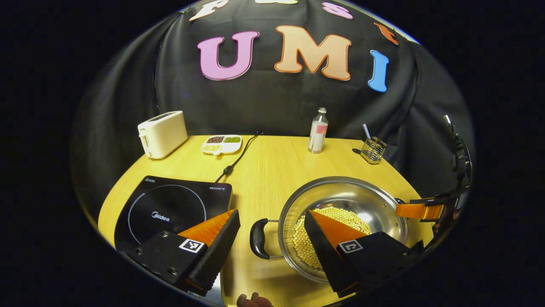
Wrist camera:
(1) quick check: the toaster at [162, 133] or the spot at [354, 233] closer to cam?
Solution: the spot at [354, 233]
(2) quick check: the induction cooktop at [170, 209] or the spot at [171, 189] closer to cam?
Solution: the induction cooktop at [170, 209]
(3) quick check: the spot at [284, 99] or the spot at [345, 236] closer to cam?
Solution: the spot at [345, 236]
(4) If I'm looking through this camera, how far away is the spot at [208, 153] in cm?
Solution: 46.5 cm
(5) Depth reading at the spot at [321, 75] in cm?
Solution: 45.0 cm
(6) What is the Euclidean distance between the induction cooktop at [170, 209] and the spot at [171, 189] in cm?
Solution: 5.9 cm
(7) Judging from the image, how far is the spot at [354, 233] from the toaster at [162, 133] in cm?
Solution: 59.4 cm
